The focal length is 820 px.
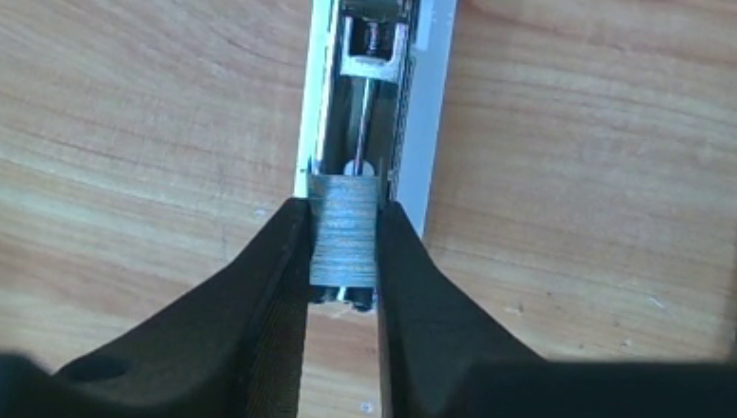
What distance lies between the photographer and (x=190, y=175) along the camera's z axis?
194 mm

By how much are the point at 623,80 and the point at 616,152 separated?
0.054ft

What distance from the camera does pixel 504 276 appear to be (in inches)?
7.65

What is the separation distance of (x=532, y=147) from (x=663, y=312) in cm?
5.1

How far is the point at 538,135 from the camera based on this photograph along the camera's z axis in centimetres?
18.1

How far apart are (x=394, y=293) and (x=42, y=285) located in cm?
13.8

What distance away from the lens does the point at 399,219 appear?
133mm

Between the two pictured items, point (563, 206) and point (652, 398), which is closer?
point (652, 398)

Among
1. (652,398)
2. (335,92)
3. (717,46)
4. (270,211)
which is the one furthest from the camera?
(270,211)

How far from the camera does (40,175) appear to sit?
0.652ft

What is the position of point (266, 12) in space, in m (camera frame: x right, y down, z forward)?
(-0.023, -0.044, 0.178)

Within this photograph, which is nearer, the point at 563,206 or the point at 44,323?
the point at 563,206

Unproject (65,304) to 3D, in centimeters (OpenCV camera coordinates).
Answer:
(-7.6, 2.4, 21.0)

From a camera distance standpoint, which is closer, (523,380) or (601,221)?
(523,380)

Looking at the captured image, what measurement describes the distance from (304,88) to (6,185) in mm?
79

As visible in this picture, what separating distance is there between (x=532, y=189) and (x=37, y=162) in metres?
0.12

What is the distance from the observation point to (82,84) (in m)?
0.19

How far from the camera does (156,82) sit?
18.7 centimetres

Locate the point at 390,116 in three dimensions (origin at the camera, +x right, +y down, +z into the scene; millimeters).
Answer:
(4, -17, 149)

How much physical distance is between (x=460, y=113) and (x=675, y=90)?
4.7cm

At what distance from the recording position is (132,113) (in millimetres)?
191

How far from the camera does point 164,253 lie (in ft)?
0.66

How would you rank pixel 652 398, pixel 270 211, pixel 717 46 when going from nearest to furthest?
1. pixel 652 398
2. pixel 717 46
3. pixel 270 211
